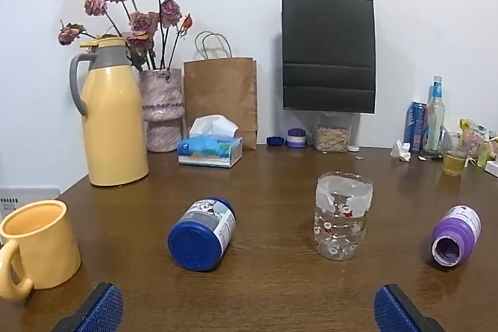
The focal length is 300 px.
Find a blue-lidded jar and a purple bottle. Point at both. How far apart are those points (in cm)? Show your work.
Blue-lidded jar: at (199, 238), depth: about 30.9 cm
Purple bottle: at (455, 236), depth: about 28.8 cm
Offset across the image: about 29.6 cm
Depth offset = 30.9 - 28.8 = 2.1 cm
Straight-line distance = sqrt(offset across the image^2 + depth offset^2) = sqrt(29.6^2 + 2.1^2) = 29.7 cm
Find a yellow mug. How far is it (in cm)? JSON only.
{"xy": [41, 248], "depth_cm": 26.5}
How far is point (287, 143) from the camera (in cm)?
86.8
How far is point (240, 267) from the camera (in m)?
0.339
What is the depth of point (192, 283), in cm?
31.2
